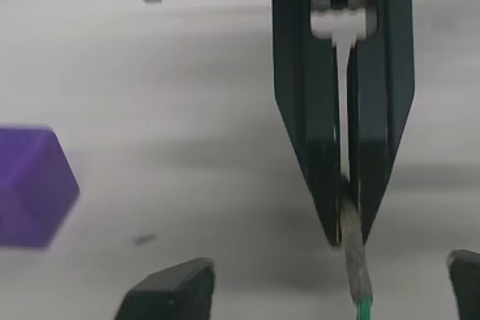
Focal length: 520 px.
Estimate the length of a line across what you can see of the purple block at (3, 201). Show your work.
Real span: about 3.9 cm
Endpoints: (3, 126), (3, 246)
Apparent span = 246 - 126 = 120 px
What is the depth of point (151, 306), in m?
0.073
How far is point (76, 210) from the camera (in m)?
0.183
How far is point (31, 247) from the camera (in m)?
0.169
